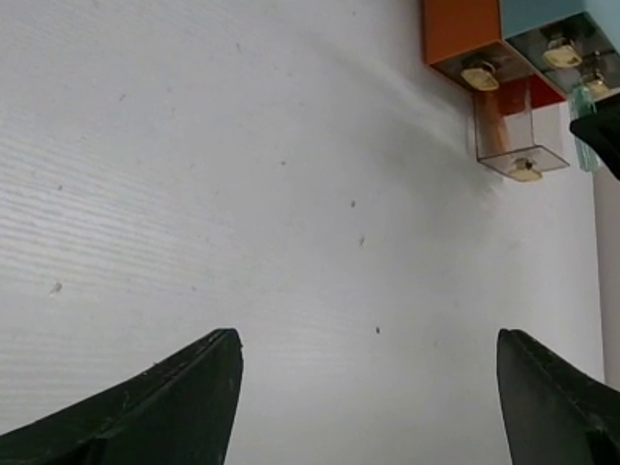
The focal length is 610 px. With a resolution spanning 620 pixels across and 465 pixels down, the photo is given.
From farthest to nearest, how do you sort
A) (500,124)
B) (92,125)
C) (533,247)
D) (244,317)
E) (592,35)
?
(533,247) → (500,124) → (592,35) → (244,317) → (92,125)

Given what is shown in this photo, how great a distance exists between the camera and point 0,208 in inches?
10.45

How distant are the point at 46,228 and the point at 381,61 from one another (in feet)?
1.003

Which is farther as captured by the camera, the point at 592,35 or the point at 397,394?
the point at 592,35

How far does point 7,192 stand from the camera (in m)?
0.269

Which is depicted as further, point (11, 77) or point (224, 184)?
point (224, 184)

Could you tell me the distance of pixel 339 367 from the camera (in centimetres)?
40.3

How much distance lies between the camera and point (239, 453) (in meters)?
0.333

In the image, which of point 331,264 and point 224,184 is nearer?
point 224,184

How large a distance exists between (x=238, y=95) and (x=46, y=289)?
0.160 meters

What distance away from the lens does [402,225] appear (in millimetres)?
482

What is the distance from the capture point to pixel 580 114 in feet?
1.715

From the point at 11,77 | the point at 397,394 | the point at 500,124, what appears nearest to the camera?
the point at 11,77

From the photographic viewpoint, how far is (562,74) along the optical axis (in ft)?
1.794

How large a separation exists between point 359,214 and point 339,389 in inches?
4.94

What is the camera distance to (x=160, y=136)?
32.8cm

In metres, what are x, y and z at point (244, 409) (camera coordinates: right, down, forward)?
(-0.036, 0.098, 0.339)

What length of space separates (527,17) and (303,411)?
0.348 metres

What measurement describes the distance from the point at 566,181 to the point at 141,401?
786 mm

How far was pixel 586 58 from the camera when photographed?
0.517 meters

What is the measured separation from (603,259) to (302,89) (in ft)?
2.084

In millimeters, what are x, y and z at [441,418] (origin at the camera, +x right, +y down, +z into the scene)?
(108, 154, 486)

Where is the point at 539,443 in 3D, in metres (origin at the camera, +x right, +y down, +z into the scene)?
(0.039, 0.036, 0.097)
